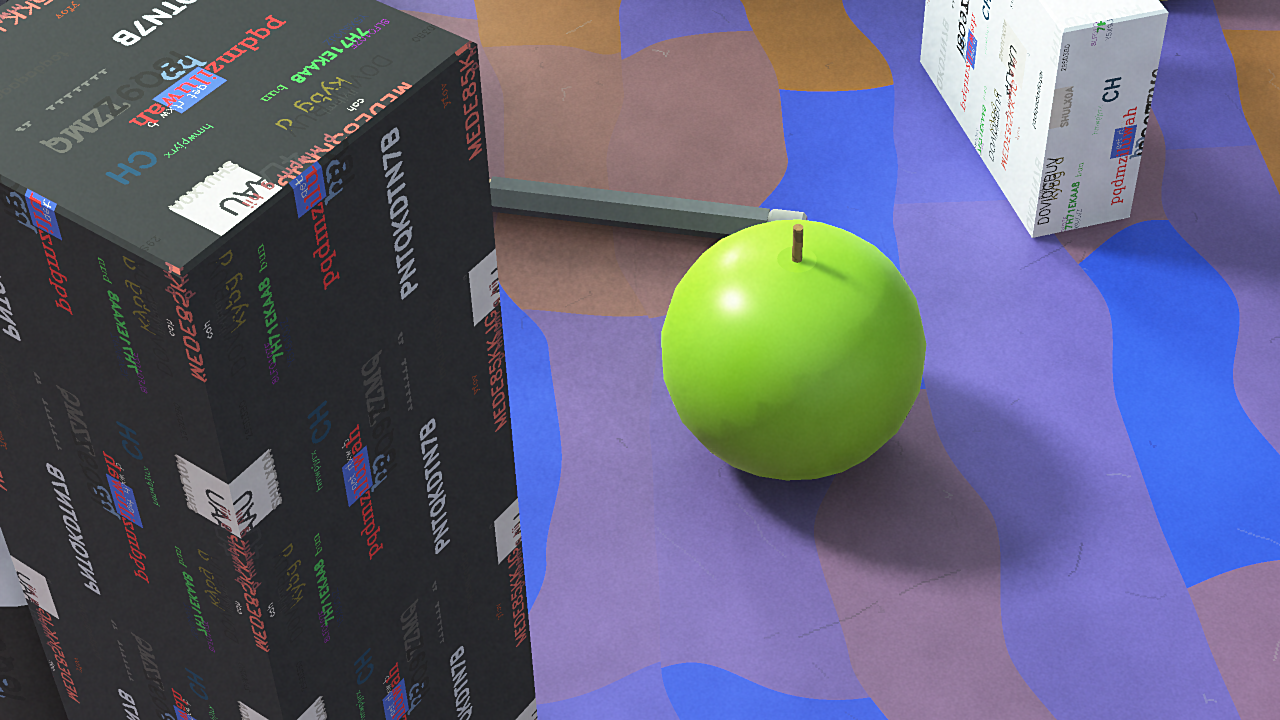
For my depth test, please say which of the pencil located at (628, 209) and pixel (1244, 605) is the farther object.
pencil located at (628, 209)

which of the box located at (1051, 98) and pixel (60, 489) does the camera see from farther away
box located at (1051, 98)

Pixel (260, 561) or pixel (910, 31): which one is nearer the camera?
pixel (260, 561)

